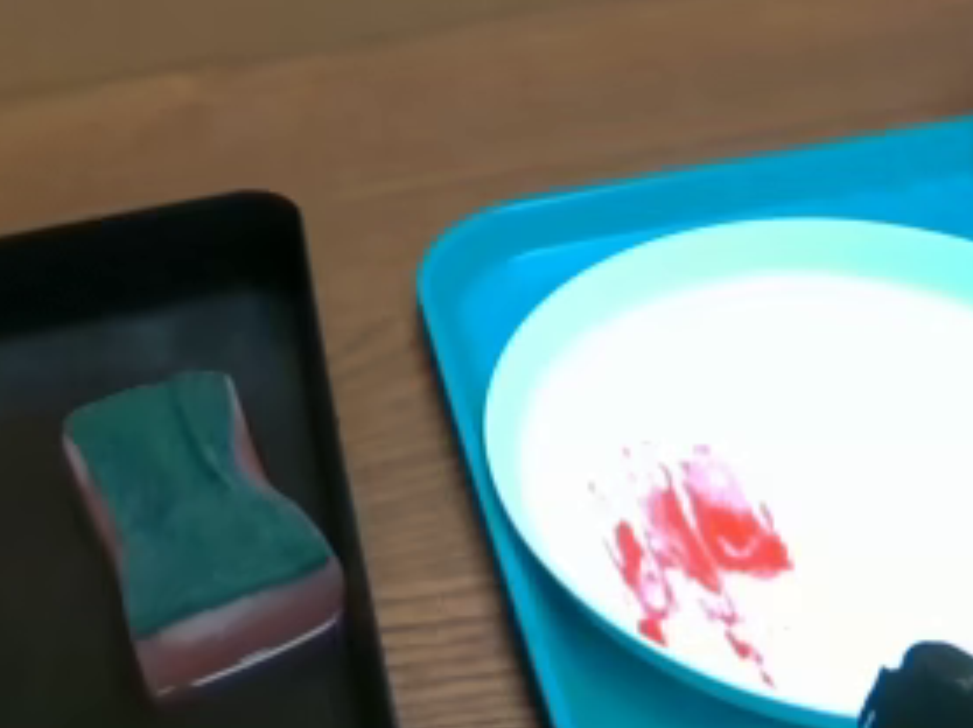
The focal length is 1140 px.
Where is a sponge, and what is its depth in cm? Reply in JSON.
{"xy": [229, 572], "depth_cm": 28.3}
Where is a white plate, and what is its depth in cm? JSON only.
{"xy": [960, 453], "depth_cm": 30.9}
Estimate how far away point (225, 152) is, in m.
0.540
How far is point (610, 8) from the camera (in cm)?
60.8
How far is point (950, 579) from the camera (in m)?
0.278
